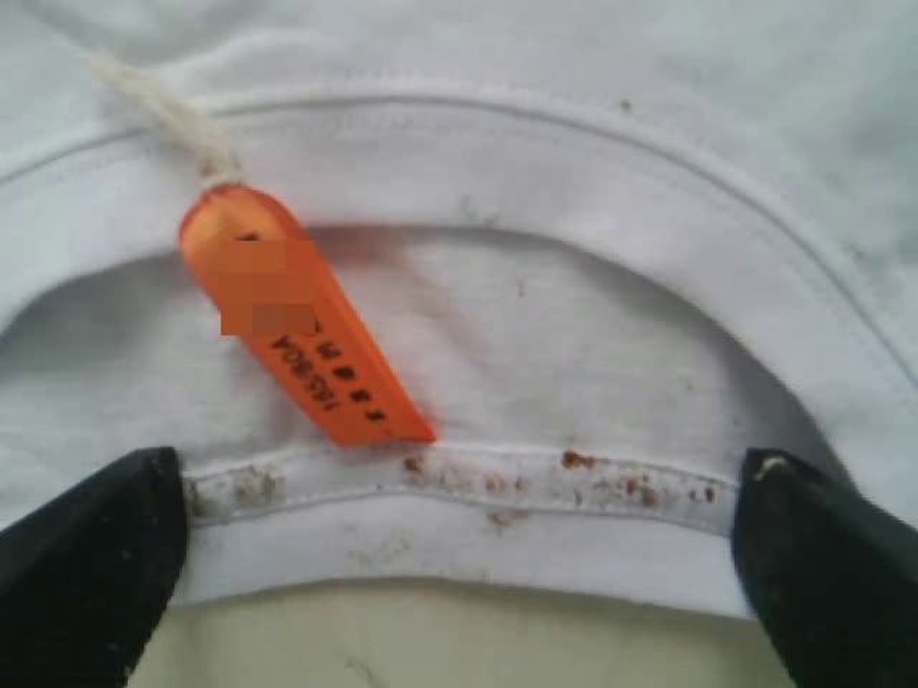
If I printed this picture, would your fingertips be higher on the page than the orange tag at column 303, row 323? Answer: No
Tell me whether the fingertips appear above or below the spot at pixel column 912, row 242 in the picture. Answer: Below
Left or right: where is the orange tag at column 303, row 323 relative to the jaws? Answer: Left
